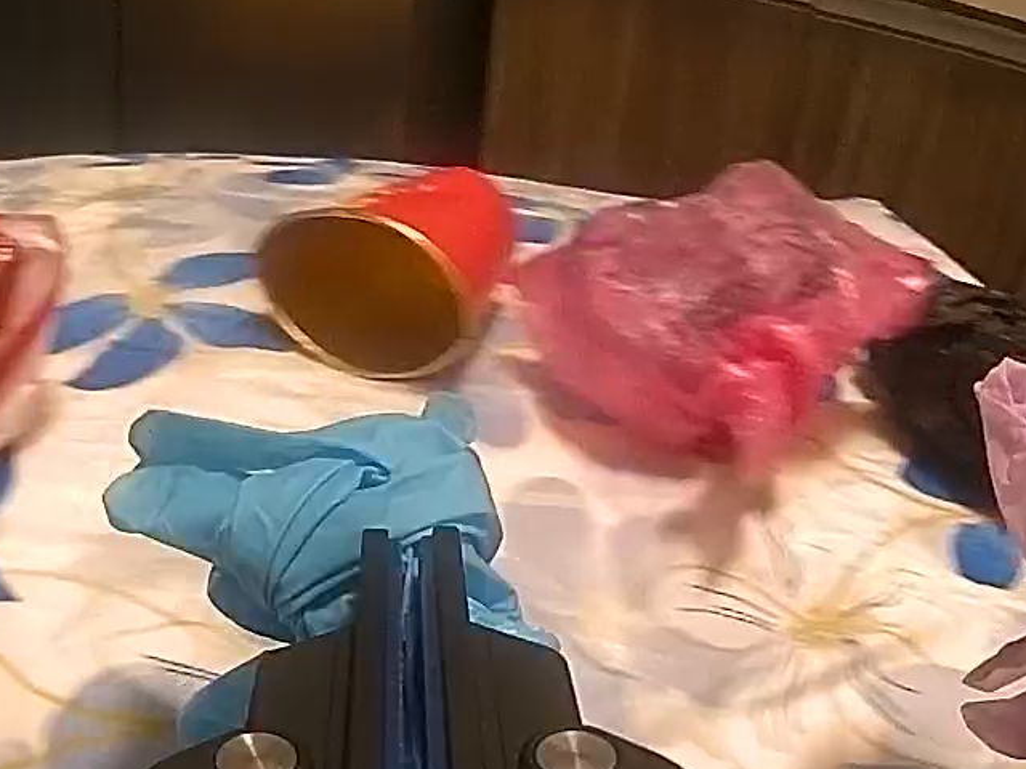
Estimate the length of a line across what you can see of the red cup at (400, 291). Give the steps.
True span ≈ 6.3 cm
Edge pixels: (369, 195), (427, 375)
Span in pixels = √((427 − 369)² + (375 − 195)²) = 189 px
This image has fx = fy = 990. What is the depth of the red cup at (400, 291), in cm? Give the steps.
Distance from the camera = focal length × true span / span in pixels = 990 × 6.3 / 189 = 33.0 cm
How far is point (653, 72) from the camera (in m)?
0.94
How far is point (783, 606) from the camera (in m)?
0.26
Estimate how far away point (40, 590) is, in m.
0.23
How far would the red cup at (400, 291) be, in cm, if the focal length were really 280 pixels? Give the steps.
Distance from the camera = focal length × true span / span in pixels = 280 × 6.3 / 189 = 9.3 cm
